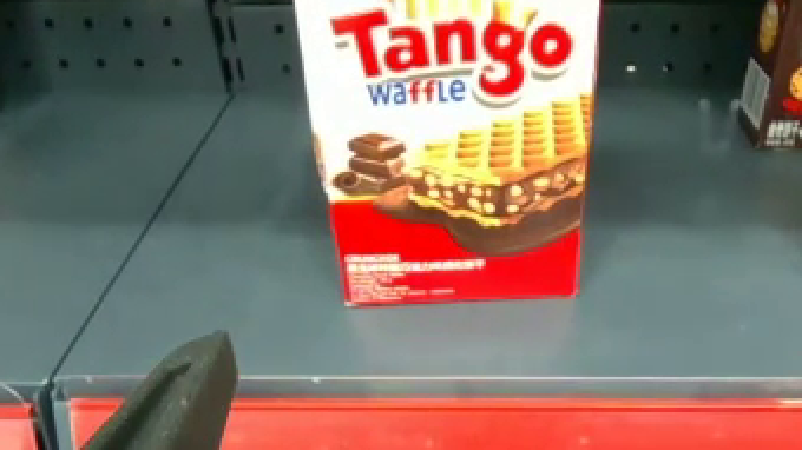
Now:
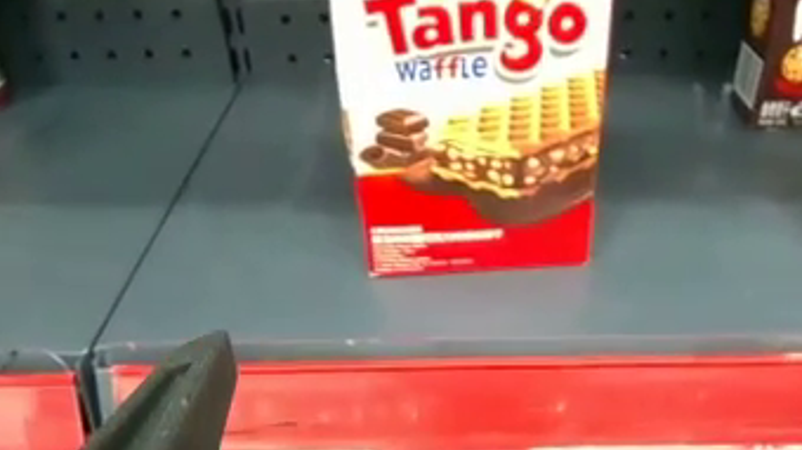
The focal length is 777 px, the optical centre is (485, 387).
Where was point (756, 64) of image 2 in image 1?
[763, 82]
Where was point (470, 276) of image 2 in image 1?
[452, 308]
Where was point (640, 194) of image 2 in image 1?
[636, 219]
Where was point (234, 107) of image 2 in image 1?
[224, 118]
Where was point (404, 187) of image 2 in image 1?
[379, 214]
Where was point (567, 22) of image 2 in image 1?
[550, 44]
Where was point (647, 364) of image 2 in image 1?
[633, 406]
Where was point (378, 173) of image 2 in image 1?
[351, 200]
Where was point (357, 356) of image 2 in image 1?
[327, 392]
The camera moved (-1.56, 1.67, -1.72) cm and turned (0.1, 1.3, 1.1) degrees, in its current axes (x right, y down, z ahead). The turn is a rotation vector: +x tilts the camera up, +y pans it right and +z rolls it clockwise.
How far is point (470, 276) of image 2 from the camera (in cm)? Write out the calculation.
In image 1: (452, 308)
Lens distortion: small
Without the rotation = (452, 308) rotated by (-0.1, -1.3, -1.1) degrees = (433, 310)
Parallax in x = 433 - 470 = -37 px
Pixels from centre = 433 - 485 = -52 px
Depth = (focal length * move right - pixels from centre * move ahead) / parallax = (777 * (-1.56) - (-52) * (-1.72)) / (-37) = (-1212.12 - 89.44) / (-37) = -1301.56 / (-37) = 35.2 cm
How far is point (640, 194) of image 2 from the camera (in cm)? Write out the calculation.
In image 1: (636, 219)
Lens distortion: small
Without the rotation = (636, 219) rotated by (-0.1, -1.3, -1.1) degrees = (615, 218)
Parallax in x = 615 - 640 = -25 px
Pixels from centre = 615 - 485 = 130 px
Depth = (focal length * move right - pixels from centre * move ahead) / parallax = (777 * (-1.56) - 130 * (-1.72)) / (-25) = (-1212.12 - (-223.6)) / (-25) = -988.52 / (-25) = 39.5 cm
